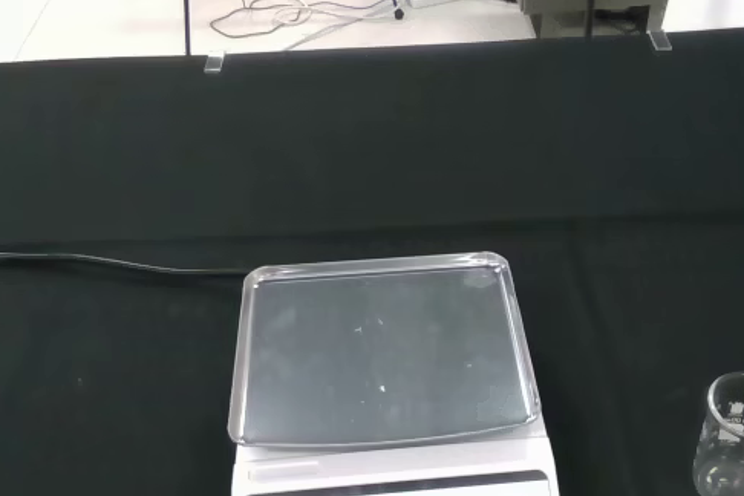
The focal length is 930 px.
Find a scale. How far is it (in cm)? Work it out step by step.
Location: (395, 481)
Edge pixels: (236, 451), (544, 426)
Apparent size = √((544 - 236)² + (451 - 426)²) = 309 px
True size ≈ 18.3 cm
Depth = focal length · true size / apparent size = 930 · 18.3 / 309 = 55.1 cm
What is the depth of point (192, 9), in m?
2.596
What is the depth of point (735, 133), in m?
0.901
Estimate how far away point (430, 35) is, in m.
2.476
